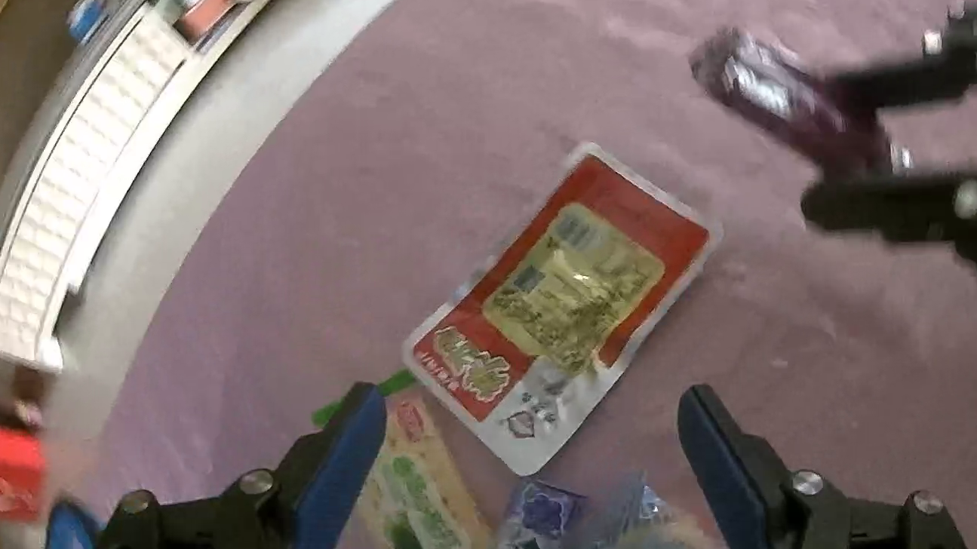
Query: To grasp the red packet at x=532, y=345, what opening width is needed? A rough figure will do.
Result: I'd put it at 78 mm.
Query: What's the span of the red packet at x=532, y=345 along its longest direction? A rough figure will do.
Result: Probably 143 mm.
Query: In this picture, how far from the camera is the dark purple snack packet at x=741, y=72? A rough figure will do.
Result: The depth is 117 mm.
